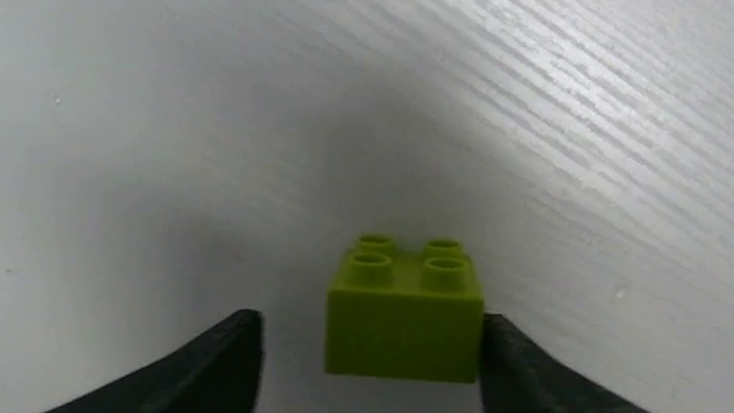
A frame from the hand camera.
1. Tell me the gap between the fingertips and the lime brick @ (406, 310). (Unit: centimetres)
2.6 cm
